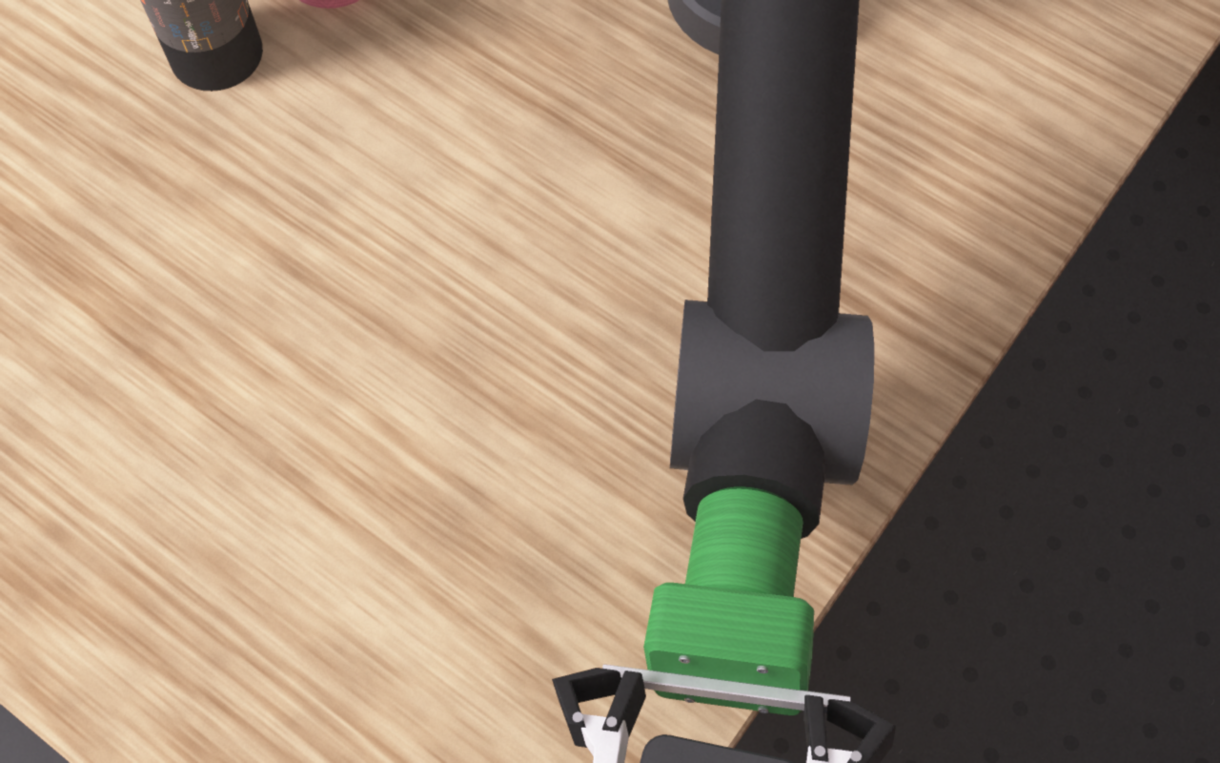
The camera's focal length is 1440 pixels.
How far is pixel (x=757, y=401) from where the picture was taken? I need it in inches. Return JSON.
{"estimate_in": 27.1}
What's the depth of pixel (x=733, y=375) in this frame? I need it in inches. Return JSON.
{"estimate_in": 27.1}
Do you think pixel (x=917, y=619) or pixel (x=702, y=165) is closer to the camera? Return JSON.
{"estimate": "pixel (x=702, y=165)"}
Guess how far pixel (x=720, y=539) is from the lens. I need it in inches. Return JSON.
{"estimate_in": 25.9}
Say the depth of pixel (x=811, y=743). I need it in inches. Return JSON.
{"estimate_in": 24.0}
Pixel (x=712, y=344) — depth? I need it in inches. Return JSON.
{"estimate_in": 27.4}
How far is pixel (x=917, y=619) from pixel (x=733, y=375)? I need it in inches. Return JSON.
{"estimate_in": 31.2}
